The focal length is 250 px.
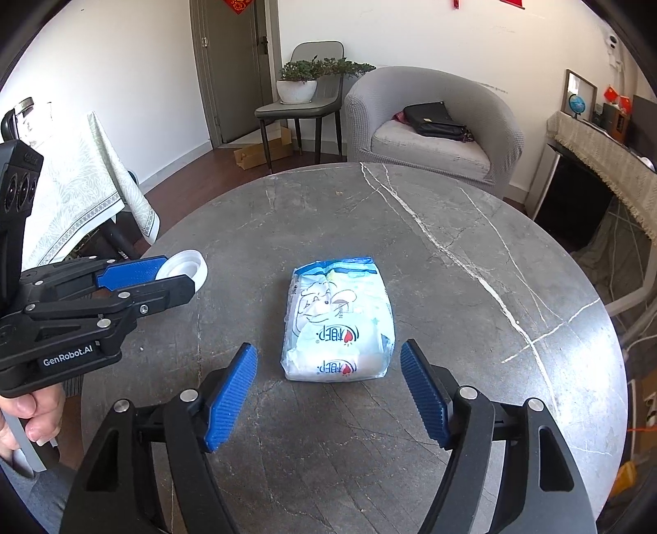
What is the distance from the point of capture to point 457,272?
0.582 ft

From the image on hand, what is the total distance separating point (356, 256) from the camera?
7.55 inches

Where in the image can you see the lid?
(185,263)

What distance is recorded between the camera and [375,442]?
105 millimetres

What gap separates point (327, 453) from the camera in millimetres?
102

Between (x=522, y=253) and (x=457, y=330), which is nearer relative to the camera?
(x=457, y=330)

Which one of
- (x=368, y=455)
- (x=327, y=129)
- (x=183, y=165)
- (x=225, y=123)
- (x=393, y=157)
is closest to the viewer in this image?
(x=368, y=455)

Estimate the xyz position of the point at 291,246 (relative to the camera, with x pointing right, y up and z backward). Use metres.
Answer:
(-0.030, 0.025, -0.202)

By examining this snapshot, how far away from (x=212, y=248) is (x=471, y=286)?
21.5 cm

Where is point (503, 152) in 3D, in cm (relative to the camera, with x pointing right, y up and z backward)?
(64.3, 45.8, -67.5)

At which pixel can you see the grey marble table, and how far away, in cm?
(411, 214), 22.9 cm

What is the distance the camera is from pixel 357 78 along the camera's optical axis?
1114mm

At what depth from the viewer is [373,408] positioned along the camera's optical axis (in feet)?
0.384

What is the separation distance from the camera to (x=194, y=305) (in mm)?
165

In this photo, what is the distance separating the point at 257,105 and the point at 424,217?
8.865 feet

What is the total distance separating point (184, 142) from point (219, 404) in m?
2.342

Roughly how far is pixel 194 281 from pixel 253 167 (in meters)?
1.648

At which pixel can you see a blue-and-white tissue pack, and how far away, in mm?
(339, 321), 129 mm

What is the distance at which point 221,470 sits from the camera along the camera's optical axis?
93 millimetres

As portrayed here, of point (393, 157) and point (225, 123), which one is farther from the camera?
point (225, 123)
